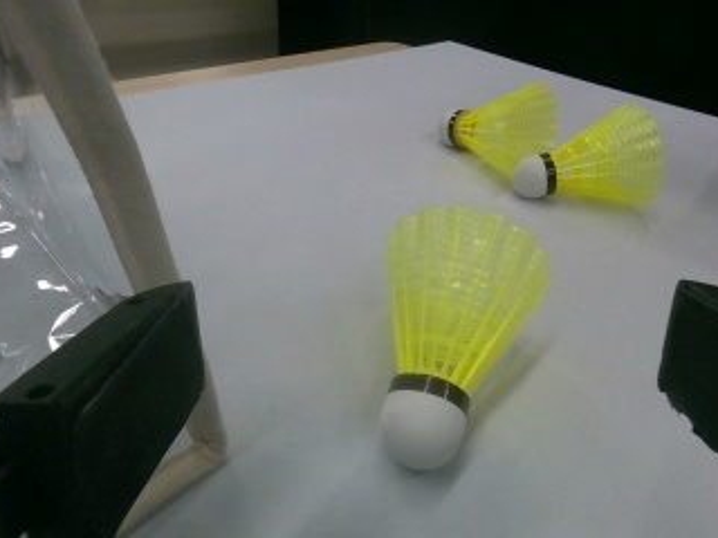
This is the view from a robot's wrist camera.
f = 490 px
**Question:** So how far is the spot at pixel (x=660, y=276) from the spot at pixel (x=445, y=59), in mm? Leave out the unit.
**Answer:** 408

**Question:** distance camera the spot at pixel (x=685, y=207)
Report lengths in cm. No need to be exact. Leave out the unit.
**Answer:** 32

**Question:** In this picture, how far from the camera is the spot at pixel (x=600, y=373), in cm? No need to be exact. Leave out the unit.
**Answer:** 19

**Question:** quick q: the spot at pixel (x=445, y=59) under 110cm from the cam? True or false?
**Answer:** True.

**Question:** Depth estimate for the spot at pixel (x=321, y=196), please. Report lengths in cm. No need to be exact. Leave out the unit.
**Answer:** 29

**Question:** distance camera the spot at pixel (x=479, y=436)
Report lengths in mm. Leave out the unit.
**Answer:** 168

